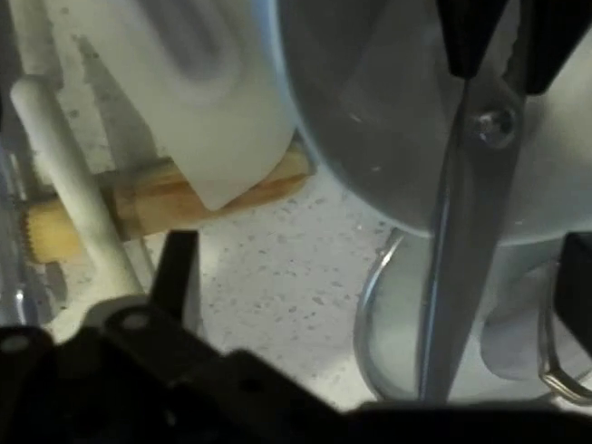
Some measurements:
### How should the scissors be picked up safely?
Grip them by the handles with the blades closed, keeping clear of the sharp edges and tip.

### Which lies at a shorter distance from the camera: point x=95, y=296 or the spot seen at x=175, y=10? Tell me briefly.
The closer one is the spot seen at x=175, y=10.

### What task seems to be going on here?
The gripper seems to be reaching into a cluttered group of kitchen items, perhaps to pick one up or sort them.

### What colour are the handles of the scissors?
Black

